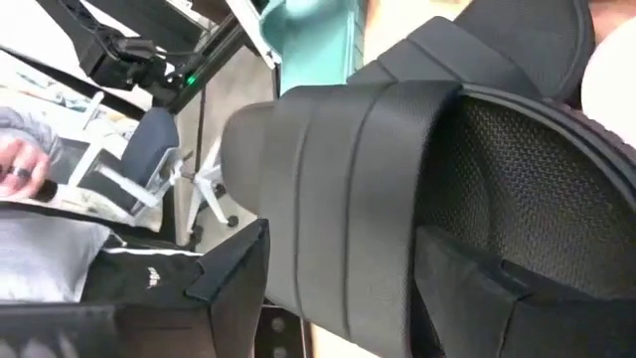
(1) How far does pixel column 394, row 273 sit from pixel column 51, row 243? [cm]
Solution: 71.5 centimetres
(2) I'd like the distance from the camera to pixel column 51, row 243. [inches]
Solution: 23.4 inches
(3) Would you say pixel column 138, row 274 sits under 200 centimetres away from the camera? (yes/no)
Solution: yes
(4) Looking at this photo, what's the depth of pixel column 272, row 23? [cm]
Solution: 32.7 centimetres
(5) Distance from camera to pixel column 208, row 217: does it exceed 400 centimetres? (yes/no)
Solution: no
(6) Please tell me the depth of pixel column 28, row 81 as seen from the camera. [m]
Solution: 2.116 metres
